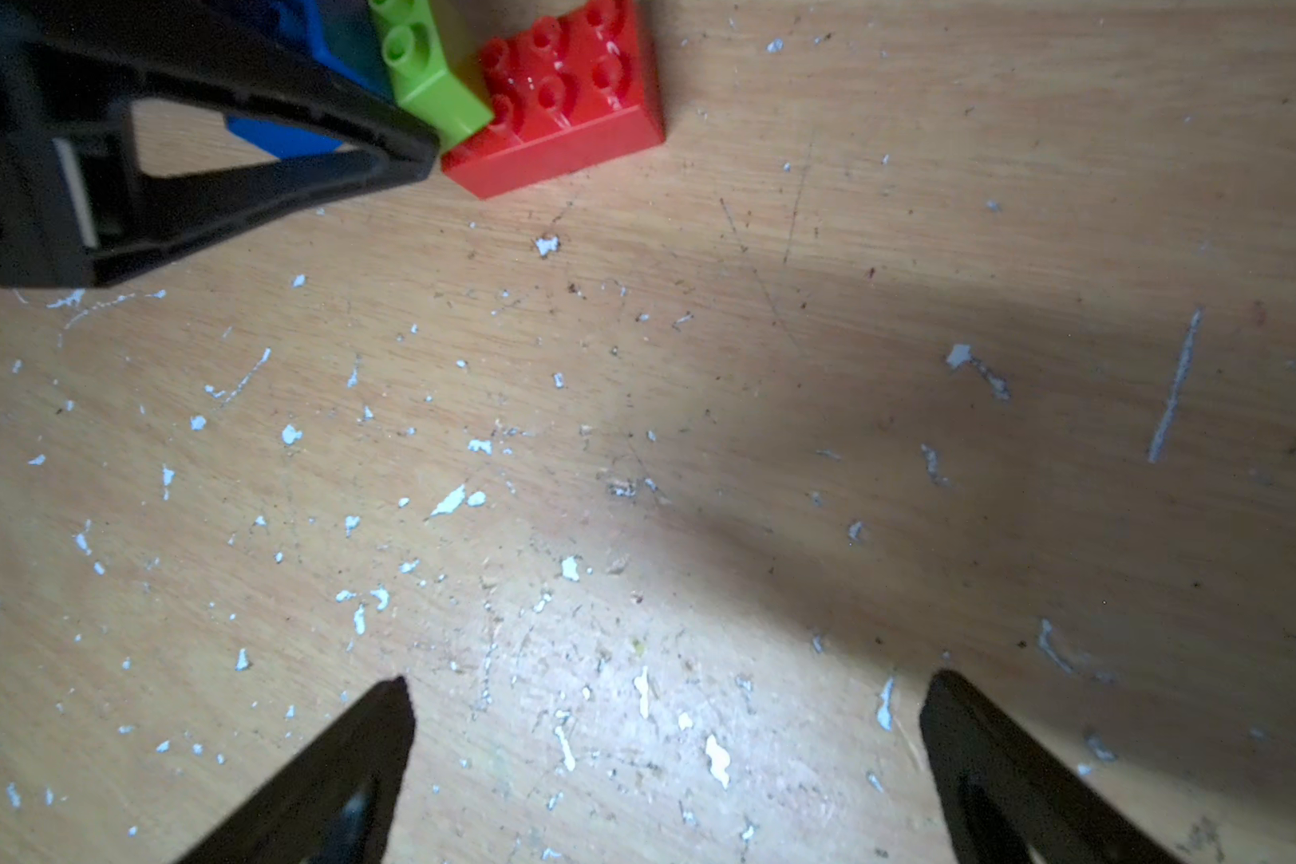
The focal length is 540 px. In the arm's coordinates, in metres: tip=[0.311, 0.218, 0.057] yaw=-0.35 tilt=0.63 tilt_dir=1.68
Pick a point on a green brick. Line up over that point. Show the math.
Green brick: at (428, 43)
Where the gripper would land: (712, 623)
Gap right in the image ≈ -0.062 m
Gap up in the image ≈ 0.135 m
Image right, in the arm's axes = (cos(yaw), sin(yaw)) = (cos(-0.35), sin(-0.35)) = (0.939, -0.343)
Image up, in the arm's axes = (-sin(yaw), cos(yaw)) = (0.343, 0.939)
Move = gap right · image right + gap up · image up = -0.062 · (0.939, -0.343) + 0.135 · (0.343, 0.939) = (-0.012, 0.148) m
Target = tip + move = (0.311, 0.218) + (-0.012, 0.148) = (0.299, 0.366) m
Distance to move = √((-0.012)² + 0.148²) = 0.148 m
Lined up before moving (within 0.02 m)? 0.148 ≥ 0.02, so no
